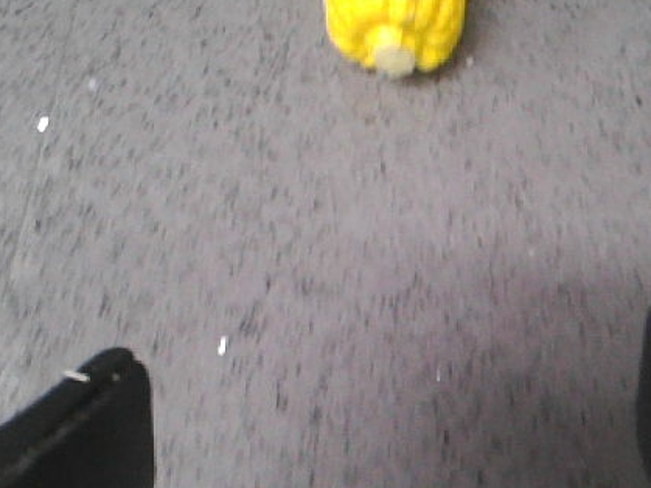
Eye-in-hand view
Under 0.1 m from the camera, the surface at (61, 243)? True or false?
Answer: false
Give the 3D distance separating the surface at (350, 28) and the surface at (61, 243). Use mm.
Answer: roughly 124 mm
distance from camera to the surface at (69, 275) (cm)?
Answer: roughly 27.0 cm
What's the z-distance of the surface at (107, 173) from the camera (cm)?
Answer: roughly 28.0 cm
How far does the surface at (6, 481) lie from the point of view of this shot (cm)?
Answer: roughly 8.3 cm
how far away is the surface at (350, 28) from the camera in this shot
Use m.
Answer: roughly 0.250 m
